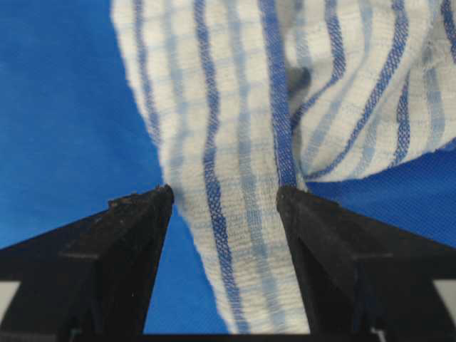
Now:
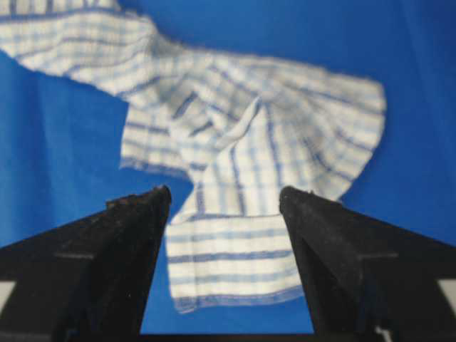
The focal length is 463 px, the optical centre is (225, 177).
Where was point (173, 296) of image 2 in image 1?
hidden
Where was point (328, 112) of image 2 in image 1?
out of view
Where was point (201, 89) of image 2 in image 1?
out of view
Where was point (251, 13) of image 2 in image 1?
out of view
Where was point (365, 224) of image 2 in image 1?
on the gripper
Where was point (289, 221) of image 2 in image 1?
on the gripper
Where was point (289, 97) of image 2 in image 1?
out of view
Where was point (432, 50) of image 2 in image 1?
out of view
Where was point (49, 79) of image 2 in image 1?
out of view
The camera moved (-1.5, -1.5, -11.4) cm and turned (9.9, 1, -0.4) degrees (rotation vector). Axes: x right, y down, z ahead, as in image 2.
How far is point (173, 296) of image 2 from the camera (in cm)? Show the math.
In image 1: hidden, so can't triangulate
Estimated depth: about 30.8 cm
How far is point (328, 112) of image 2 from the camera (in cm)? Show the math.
In image 1: out of view, so can't triangulate
Estimated depth: about 33.1 cm
